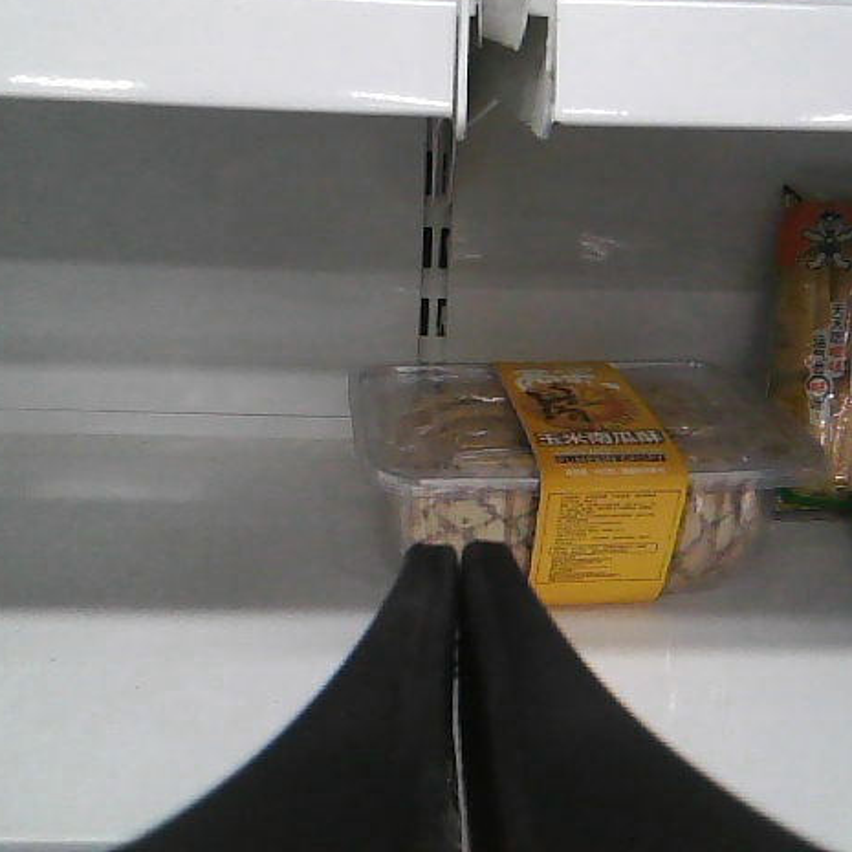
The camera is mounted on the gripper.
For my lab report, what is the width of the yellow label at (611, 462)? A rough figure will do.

7cm.

